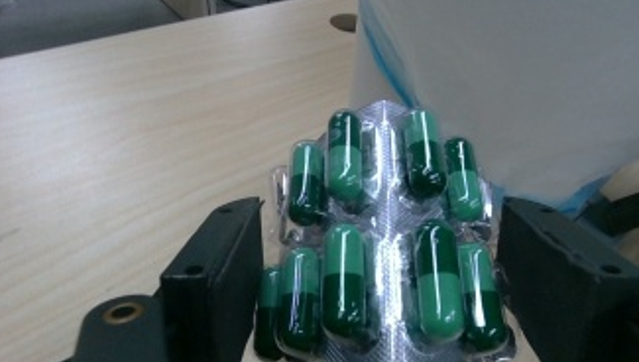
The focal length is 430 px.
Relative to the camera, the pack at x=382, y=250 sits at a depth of 87 millimeters.
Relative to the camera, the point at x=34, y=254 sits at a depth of 242 millimeters.
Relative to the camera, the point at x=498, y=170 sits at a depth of 217 millimeters.
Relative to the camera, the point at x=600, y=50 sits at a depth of 155 millimeters.
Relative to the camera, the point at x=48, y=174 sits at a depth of 286 millimeters.
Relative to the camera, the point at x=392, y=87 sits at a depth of 249 millimeters.
